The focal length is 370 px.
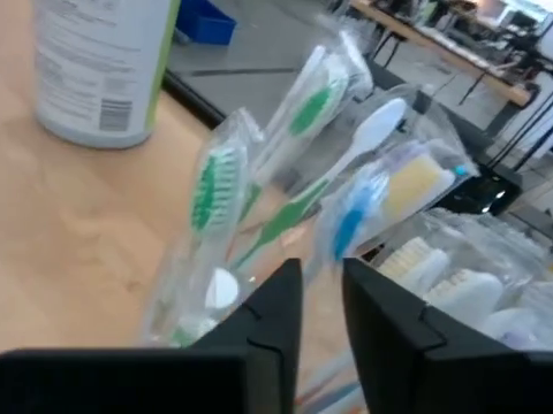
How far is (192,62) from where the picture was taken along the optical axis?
2622 millimetres

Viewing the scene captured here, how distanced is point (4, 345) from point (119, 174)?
166 mm

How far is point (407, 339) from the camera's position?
2.43 inches

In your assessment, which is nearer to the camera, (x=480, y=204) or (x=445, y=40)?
(x=480, y=204)

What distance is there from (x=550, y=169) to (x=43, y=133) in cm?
326.0

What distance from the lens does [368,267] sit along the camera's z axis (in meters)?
0.10

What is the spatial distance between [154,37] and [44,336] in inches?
8.88

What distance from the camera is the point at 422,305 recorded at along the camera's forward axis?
73 mm

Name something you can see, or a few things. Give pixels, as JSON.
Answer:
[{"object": "wrapped toothbrushes", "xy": [313, 108]}]

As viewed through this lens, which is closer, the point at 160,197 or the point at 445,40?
the point at 160,197

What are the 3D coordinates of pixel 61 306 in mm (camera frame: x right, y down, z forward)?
(-130, 60, 225)

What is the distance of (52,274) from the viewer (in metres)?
0.24

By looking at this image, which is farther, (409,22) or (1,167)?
(409,22)

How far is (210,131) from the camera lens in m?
0.44

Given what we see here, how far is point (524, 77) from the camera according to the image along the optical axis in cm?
247.2

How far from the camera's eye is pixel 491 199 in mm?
2067

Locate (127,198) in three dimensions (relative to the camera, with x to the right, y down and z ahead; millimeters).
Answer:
(-124, -7, 312)

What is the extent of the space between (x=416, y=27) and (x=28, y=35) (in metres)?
2.46
